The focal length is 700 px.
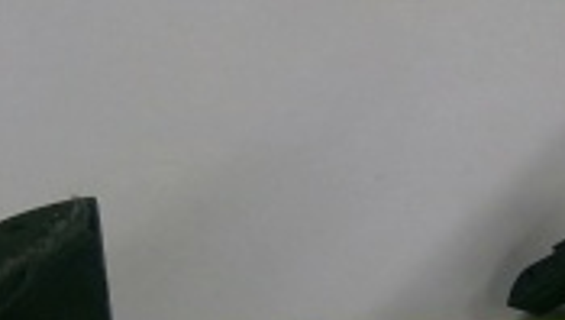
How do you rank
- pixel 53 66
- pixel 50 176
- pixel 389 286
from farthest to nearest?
1. pixel 53 66
2. pixel 50 176
3. pixel 389 286

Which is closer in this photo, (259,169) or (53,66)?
(259,169)

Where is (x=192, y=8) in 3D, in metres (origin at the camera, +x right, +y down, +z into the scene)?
(-0.036, -0.062, 0.299)

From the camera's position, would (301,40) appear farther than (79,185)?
Yes

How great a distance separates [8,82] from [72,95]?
24 millimetres

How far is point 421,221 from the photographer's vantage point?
24.1cm

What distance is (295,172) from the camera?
0.252 metres

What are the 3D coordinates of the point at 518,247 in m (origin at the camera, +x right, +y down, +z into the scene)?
(0.083, 0.031, 0.236)

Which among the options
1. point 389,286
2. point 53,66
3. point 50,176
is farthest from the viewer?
point 53,66

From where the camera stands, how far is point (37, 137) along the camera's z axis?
25.9cm

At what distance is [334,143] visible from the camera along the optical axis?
0.852ft

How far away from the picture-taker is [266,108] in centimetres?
26.9

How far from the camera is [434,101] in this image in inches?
10.75

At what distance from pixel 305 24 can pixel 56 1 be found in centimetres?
9.9

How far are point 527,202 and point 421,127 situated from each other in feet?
0.161

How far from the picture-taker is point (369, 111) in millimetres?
269

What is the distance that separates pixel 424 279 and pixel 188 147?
0.314 feet

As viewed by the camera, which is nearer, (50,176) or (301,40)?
(50,176)

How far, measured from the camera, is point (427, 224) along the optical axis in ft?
0.790

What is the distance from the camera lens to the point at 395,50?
28.9 centimetres

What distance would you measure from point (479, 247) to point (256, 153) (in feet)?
0.282

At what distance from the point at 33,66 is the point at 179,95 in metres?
0.055

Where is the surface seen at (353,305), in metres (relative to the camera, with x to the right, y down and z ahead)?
(0.023, 0.047, 0.223)
